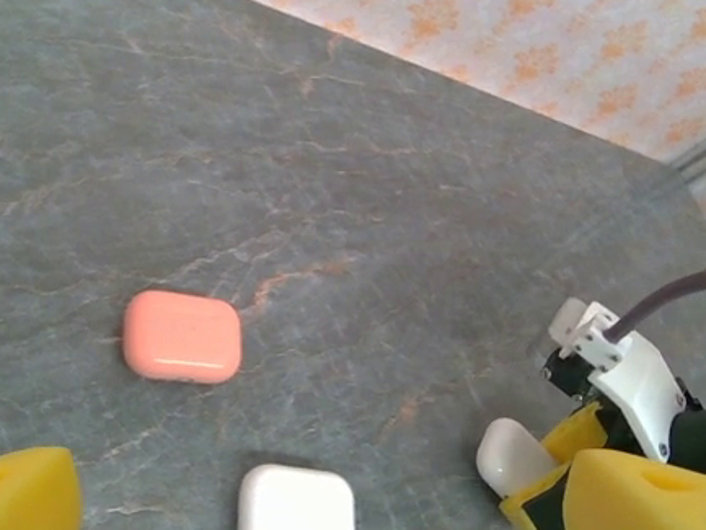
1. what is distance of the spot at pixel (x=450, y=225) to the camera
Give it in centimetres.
51.5 cm.
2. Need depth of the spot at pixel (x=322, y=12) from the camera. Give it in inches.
22.5 in.
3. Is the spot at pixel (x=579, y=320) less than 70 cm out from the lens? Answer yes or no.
Yes.
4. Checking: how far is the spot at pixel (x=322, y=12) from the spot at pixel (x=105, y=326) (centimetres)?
37.9 cm.
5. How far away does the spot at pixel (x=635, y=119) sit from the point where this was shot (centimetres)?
80.6 cm.
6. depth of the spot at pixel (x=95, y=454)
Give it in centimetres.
28.0 cm.
